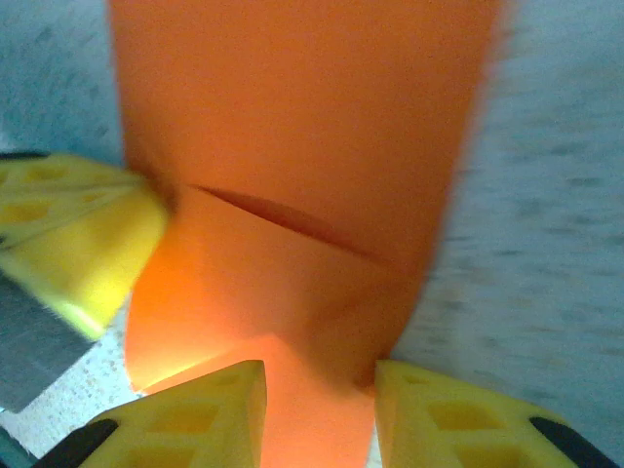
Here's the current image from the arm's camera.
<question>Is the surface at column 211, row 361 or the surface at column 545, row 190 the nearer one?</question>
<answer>the surface at column 545, row 190</answer>
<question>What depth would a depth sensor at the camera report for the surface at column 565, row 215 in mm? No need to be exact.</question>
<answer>roughly 64 mm</answer>
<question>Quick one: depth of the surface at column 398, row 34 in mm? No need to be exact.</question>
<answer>roughly 70 mm</answer>
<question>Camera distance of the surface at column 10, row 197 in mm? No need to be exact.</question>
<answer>roughly 93 mm</answer>
